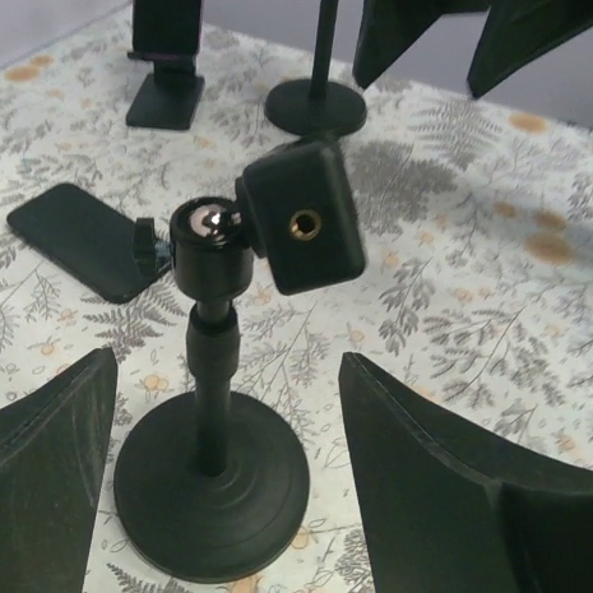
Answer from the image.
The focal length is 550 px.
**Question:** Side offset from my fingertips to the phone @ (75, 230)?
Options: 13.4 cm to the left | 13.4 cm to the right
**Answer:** 13.4 cm to the left

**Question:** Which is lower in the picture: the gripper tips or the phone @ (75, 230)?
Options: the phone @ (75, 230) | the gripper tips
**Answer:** the gripper tips

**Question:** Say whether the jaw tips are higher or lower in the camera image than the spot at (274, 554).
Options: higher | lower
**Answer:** higher

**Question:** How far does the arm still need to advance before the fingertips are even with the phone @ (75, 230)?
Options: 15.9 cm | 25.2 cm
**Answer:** 25.2 cm

